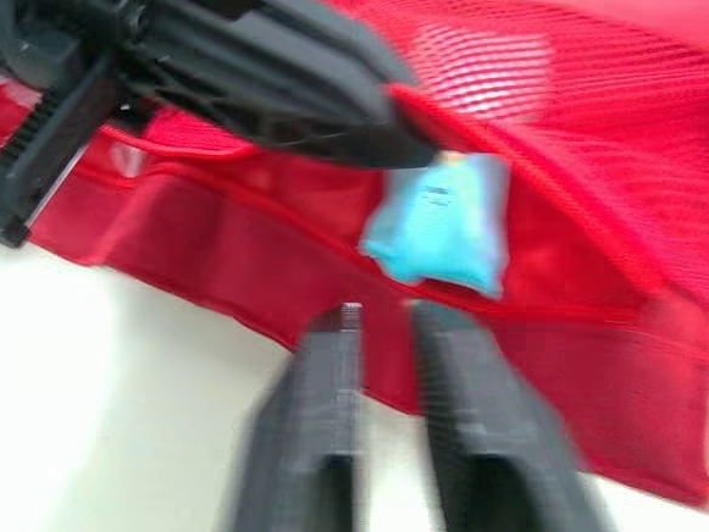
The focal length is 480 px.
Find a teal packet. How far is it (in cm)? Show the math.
Location: (442, 226)
Endpoints: (375, 210), (506, 228)
Size in the image = √((506 − 375)² + (228 − 210)²) = 132 px
Physical size ≈ 3.6 cm
Depth = focal length × physical size ÷ size in the image = 480 × 3.6 ÷ 132 = 13.1 cm
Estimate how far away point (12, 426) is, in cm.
15.8
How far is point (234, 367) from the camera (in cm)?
15.6
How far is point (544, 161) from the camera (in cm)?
10.6
